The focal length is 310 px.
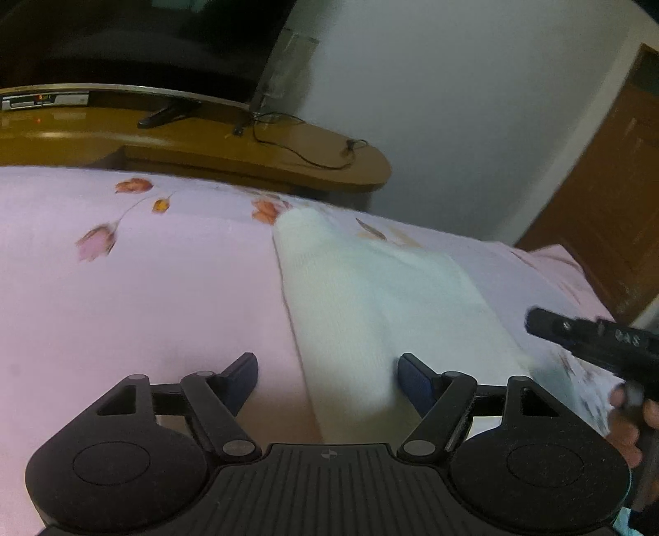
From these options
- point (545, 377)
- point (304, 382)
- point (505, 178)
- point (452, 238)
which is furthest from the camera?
point (505, 178)

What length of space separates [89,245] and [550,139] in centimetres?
187.1

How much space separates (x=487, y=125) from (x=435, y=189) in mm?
394

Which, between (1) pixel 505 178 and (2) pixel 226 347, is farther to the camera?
(1) pixel 505 178

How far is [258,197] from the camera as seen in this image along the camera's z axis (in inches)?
12.02

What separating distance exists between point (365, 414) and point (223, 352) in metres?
0.085

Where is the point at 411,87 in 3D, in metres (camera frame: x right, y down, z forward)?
(0.283, -0.695, 0.908)

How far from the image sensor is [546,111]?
3.527 ft

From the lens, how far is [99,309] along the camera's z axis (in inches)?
5.59

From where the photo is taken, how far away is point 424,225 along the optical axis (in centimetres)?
142.9

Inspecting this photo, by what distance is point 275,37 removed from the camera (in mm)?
502

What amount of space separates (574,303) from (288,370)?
73.1cm

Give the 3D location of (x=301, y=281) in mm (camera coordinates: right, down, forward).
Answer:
(-20, -2, 206)

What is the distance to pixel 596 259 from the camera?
1187 mm

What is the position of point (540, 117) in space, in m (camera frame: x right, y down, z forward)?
(1.035, -0.825, 1.104)

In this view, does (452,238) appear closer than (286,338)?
No

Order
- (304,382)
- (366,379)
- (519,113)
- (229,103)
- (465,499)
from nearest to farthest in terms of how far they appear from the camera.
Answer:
1. (465,499)
2. (366,379)
3. (304,382)
4. (229,103)
5. (519,113)

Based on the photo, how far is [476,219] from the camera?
4.967 feet

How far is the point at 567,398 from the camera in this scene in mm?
294

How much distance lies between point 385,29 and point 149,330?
105.2cm

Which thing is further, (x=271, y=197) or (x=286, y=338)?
(x=271, y=197)

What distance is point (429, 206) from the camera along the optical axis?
1351 mm

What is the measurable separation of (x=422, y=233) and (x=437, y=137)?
885 mm
